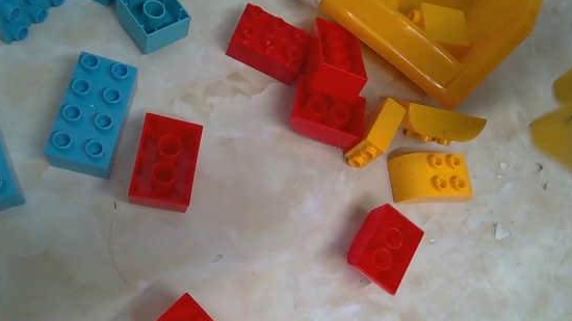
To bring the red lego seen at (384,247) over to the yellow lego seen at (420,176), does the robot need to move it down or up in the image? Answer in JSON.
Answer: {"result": "up"}
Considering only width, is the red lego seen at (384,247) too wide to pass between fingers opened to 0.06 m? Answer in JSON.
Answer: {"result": false}
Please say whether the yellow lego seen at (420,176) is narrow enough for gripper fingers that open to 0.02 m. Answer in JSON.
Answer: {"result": false}
